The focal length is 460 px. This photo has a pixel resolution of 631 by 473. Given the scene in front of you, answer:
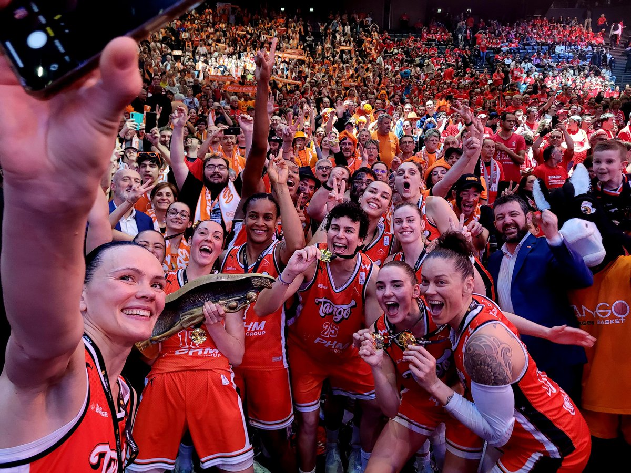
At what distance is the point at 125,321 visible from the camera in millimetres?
1724

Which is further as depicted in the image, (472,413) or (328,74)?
(328,74)

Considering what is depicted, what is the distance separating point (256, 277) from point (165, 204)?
2.75 m

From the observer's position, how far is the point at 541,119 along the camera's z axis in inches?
447

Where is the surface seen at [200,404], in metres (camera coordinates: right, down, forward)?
(-0.73, 1.06, 2.92)

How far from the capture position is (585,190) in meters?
3.64

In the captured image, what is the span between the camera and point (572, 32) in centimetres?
3041

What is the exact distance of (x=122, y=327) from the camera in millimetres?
1707

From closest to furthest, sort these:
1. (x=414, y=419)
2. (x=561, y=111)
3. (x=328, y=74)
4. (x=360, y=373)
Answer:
(x=414, y=419)
(x=360, y=373)
(x=561, y=111)
(x=328, y=74)

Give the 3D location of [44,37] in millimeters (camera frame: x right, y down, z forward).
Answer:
(-363, -267, 622)

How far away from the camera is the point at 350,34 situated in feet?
94.0

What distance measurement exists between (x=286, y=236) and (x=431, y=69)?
75.0ft

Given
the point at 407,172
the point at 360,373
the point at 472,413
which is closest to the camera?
the point at 472,413

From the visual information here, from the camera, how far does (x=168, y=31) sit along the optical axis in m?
20.0

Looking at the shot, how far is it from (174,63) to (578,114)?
532 inches

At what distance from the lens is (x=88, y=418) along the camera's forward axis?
1.38 metres

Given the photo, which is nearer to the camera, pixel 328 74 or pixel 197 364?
pixel 197 364

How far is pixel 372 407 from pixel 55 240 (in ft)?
11.3

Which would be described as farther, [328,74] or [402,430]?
[328,74]

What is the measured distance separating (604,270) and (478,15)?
3678 centimetres

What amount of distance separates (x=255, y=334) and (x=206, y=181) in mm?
2426

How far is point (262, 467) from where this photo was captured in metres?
3.78

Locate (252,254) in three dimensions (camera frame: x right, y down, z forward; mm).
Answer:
(-538, 150, 3936)
